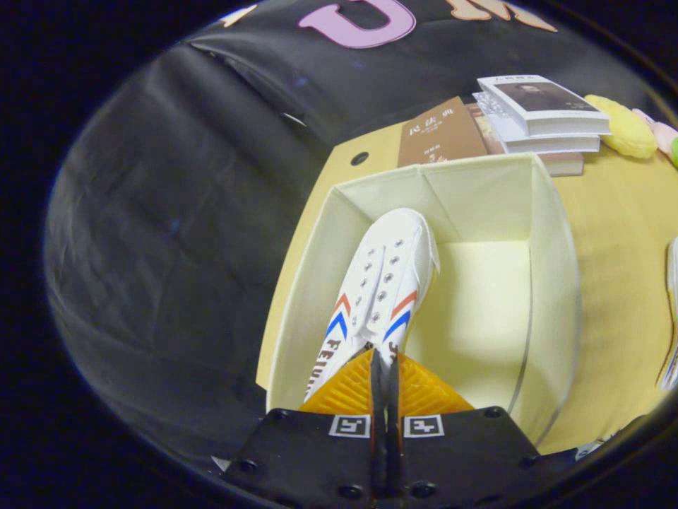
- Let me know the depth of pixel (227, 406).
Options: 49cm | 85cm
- 49cm
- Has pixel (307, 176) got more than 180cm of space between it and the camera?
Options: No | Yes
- No
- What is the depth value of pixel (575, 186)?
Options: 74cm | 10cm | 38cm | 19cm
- 19cm
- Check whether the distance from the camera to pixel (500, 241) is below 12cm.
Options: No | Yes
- No
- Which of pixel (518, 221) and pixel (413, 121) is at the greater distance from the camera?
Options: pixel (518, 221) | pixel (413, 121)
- pixel (413, 121)
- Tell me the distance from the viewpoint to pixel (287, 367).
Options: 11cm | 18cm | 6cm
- 18cm
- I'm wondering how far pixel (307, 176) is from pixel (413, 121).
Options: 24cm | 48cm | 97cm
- 48cm
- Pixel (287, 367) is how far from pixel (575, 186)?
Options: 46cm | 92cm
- 46cm
